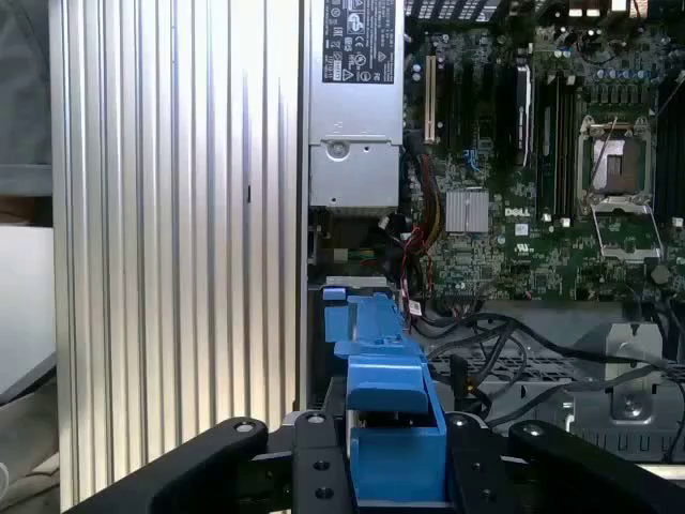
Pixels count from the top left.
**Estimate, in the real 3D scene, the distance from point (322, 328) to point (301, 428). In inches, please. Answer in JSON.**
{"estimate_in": 8.4}

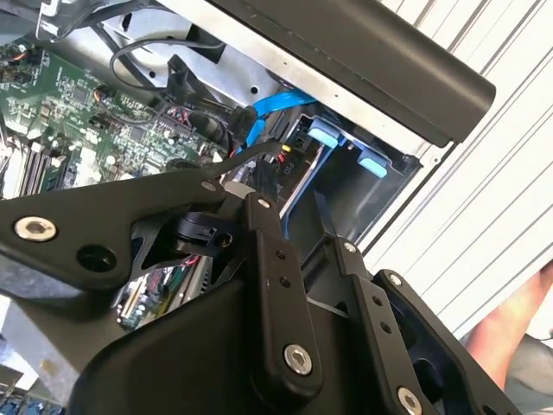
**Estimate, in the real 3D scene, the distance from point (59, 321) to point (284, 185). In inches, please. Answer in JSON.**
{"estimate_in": 6.0}

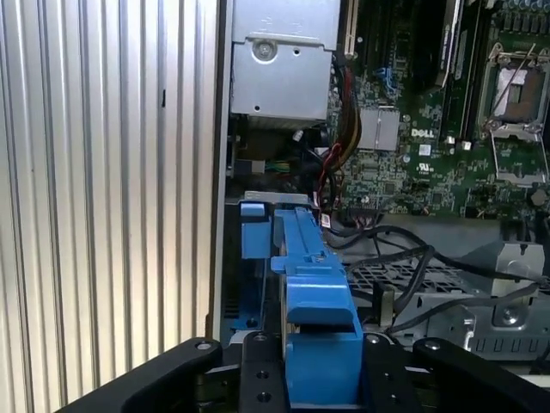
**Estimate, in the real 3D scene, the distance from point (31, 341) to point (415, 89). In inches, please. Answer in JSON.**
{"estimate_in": 20.4}

